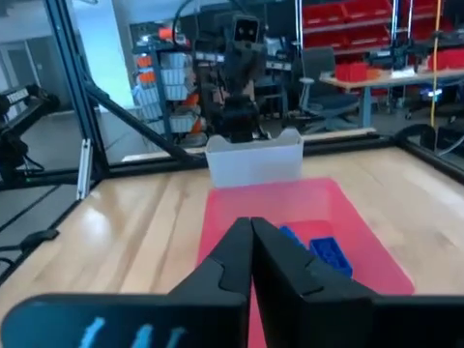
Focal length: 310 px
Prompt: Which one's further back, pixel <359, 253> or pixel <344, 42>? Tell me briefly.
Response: Pixel <344, 42> is the more distant one.

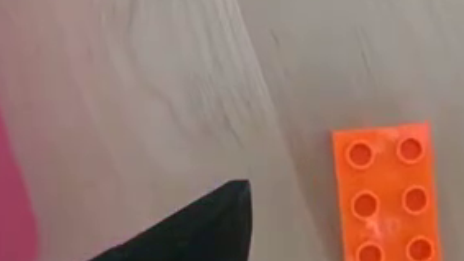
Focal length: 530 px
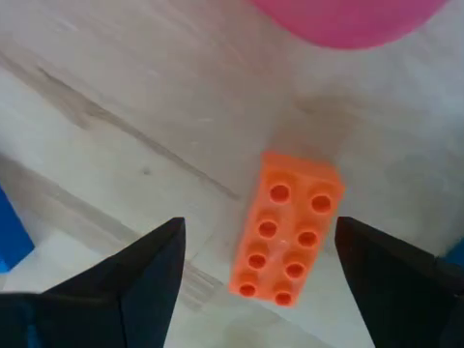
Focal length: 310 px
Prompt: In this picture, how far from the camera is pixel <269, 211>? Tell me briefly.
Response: Roughly 0.12 m.

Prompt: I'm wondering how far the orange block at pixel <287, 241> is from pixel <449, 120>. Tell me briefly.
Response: Straight line: 0.08 m.

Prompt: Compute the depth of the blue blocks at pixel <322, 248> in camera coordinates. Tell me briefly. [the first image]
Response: Maybe 0.38 m.

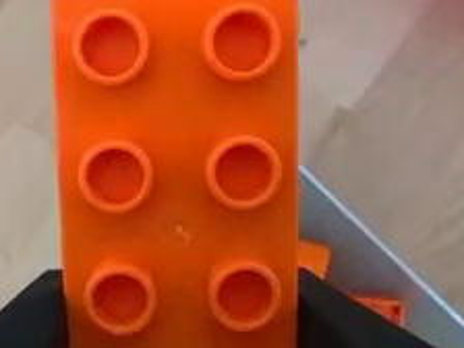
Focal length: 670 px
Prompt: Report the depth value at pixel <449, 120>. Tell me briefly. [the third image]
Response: Its depth is about 0.12 m.

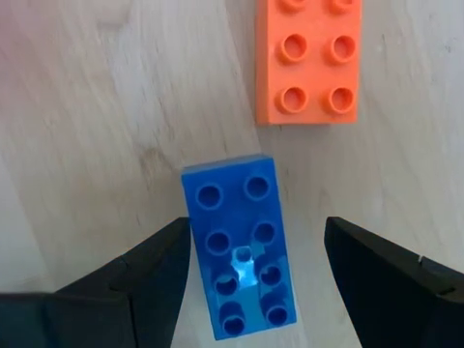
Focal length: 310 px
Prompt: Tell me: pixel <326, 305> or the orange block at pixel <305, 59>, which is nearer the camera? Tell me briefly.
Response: I'd say the orange block at pixel <305, 59>.

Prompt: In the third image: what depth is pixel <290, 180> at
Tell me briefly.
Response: The depth is 0.12 m.

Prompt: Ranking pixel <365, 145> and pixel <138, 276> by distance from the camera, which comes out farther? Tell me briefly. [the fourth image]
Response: Pixel <365, 145> is the farther one.

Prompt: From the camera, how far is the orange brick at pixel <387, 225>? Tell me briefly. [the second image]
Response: 0.16 m, roughly.

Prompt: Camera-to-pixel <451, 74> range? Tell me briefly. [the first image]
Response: Approximately 2.30 m.

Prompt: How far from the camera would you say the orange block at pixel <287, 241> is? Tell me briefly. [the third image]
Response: The orange block at pixel <287, 241> sits about 0.13 m away.

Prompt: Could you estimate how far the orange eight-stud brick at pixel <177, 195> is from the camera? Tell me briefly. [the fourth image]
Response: The depth is 0.09 m.

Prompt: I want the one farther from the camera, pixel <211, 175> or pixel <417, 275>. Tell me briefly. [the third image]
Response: Pixel <211, 175> is deeper.

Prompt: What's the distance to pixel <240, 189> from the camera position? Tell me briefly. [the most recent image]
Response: 0.10 m.

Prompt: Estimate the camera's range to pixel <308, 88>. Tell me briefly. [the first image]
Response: Approximately 3.51 m.

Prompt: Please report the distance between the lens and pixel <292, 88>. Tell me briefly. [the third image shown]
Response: 0.12 m, roughly.

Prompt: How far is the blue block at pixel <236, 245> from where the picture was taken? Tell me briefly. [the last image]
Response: 0.10 m or so.

